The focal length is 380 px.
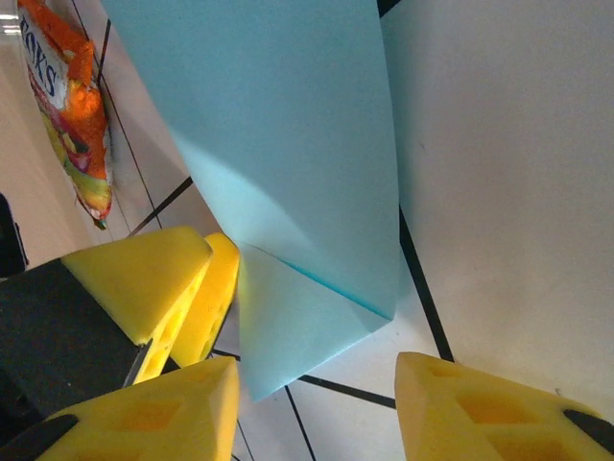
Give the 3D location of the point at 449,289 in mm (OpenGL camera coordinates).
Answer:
(33, -13, -87)

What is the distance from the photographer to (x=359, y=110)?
9.1cm

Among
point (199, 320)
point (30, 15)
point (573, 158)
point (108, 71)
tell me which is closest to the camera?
point (573, 158)

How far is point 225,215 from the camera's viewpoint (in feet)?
0.547

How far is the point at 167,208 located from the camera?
0.233 metres

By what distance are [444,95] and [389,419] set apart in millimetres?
100

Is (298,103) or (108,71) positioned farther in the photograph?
(108,71)

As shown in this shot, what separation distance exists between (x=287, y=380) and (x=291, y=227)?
0.075m

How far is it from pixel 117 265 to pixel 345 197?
0.069 metres

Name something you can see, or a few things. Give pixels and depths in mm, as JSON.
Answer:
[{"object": "snack packet", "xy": [77, 125], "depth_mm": 252}]

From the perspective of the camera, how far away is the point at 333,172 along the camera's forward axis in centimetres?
10.5

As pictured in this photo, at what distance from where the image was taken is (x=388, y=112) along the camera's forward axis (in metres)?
0.085

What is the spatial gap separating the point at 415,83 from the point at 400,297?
5.3 cm

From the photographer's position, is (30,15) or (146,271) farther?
(30,15)

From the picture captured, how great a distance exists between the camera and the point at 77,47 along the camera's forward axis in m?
0.240

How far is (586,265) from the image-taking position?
0.064 m

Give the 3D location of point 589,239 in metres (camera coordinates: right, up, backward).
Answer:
(0.047, -0.001, -0.062)

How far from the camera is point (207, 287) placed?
0.546ft
